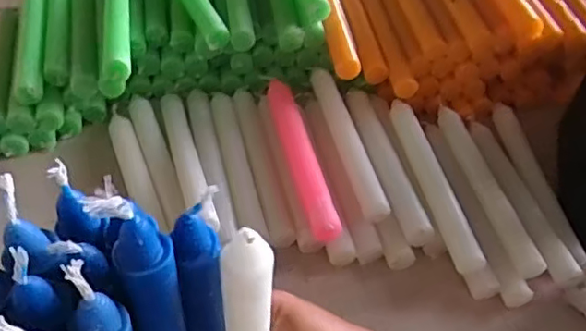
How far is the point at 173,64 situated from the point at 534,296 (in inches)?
15.89

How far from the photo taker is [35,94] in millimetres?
531

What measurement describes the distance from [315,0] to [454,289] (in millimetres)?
299

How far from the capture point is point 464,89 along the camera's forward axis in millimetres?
592

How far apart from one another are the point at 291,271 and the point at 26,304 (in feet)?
0.87

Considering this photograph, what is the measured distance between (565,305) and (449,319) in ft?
0.29

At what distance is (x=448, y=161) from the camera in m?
0.54

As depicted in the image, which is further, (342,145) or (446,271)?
(342,145)

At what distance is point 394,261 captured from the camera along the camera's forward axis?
46.6 centimetres

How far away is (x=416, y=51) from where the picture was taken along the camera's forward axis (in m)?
0.58

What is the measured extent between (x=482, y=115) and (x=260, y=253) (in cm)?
41.9

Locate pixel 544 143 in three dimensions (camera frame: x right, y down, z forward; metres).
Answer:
(0.268, -0.023, 0.618)

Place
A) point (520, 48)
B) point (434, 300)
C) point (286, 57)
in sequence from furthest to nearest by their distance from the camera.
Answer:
point (286, 57)
point (520, 48)
point (434, 300)

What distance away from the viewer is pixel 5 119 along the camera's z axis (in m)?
0.53

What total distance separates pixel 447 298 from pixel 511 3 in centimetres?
29.2

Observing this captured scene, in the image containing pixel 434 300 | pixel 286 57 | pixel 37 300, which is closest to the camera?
pixel 37 300

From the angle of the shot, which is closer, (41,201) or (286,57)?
(41,201)

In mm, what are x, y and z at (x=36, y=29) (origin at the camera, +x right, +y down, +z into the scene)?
(-251, -132, 599)

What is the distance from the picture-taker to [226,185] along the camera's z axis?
0.51 metres

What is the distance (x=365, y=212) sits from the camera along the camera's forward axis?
48.4 cm

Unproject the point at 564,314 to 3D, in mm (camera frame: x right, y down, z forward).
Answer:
(210, 115, 439)

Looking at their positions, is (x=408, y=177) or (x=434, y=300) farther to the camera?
(x=408, y=177)

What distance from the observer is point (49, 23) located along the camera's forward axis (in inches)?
23.83
